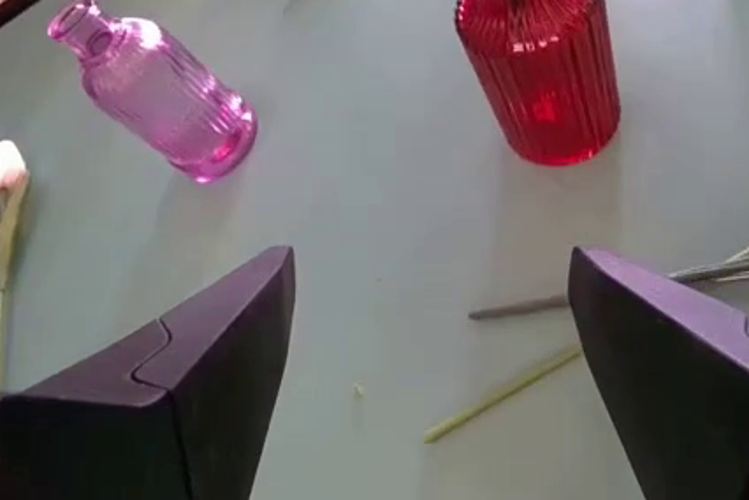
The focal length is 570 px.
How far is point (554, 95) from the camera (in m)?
0.240
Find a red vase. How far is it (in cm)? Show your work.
Position in the image: (530, 13)
Edges: (472, 59), (603, 0)
Apparent size = sqrt((603 - 472)^2 + (59 - 0)^2) = 144 px
Physical size ≈ 5.5 cm
Distance = focal length * physical size / apparent size = 570 * 5.5 / 144 = 21.8 cm
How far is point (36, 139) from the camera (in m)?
0.506
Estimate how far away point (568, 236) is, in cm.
26.6
